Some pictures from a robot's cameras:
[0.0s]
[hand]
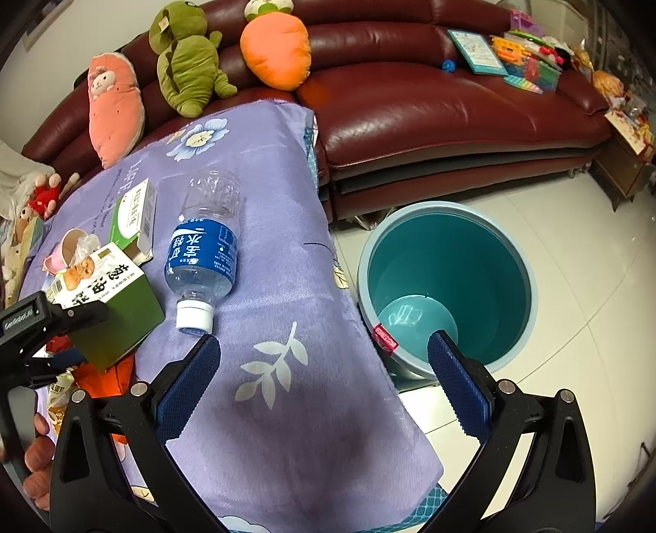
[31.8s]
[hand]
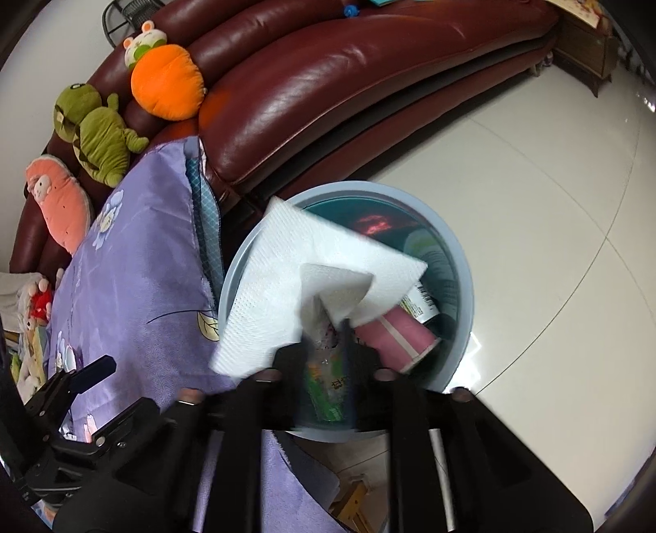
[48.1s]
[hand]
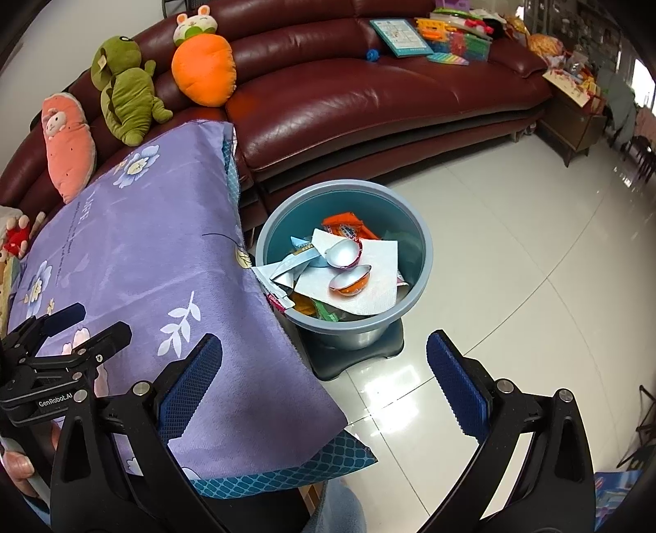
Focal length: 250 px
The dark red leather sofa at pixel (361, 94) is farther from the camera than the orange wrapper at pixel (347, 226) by seven inches.
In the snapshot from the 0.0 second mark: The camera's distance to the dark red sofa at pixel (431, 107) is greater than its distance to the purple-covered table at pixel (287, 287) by eleven inches.
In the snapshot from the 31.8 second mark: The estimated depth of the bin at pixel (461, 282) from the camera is six inches.
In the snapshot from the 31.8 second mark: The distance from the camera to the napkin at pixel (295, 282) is five inches.
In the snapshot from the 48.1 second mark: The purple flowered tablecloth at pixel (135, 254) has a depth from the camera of eleven inches.
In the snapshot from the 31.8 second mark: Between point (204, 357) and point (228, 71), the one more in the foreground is point (204, 357).
